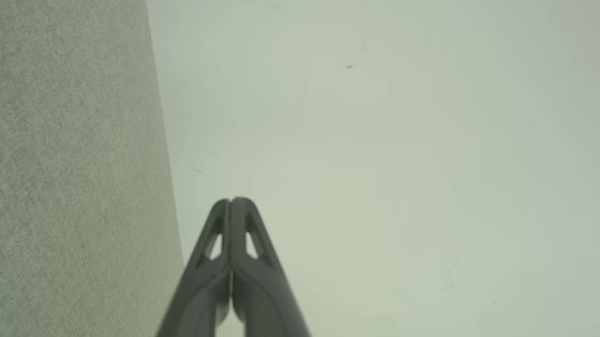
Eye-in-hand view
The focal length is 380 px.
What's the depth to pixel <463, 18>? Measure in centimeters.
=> Somewhere near 51.3 cm.
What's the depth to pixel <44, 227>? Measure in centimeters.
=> Somewhere near 20.4 cm.
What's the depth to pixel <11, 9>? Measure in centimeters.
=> Somewhere near 18.6 cm.
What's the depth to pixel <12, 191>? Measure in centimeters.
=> Somewhere near 17.7 cm.
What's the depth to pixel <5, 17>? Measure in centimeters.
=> Somewhere near 18.0 cm.
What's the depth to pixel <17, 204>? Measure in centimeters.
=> Somewhere near 18.0 cm.
